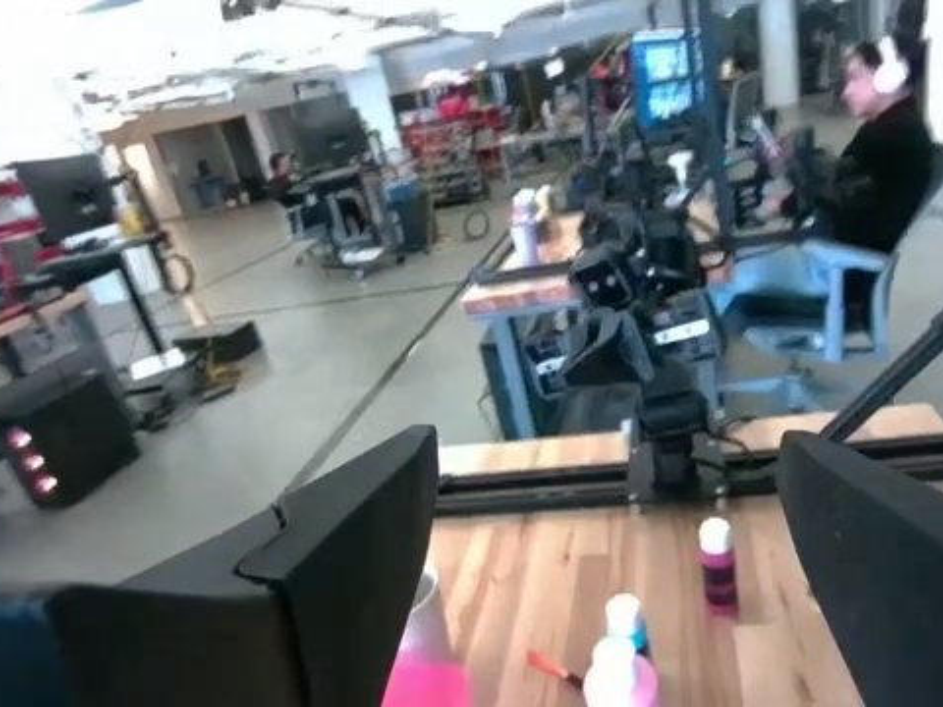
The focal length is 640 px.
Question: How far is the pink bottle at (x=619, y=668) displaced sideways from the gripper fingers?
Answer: Right 1.2 inches

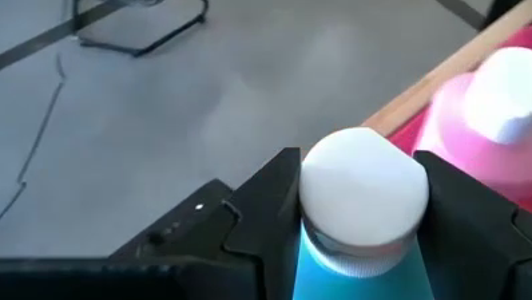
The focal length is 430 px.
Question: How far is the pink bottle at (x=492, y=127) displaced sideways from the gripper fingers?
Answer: Right 1.9 inches

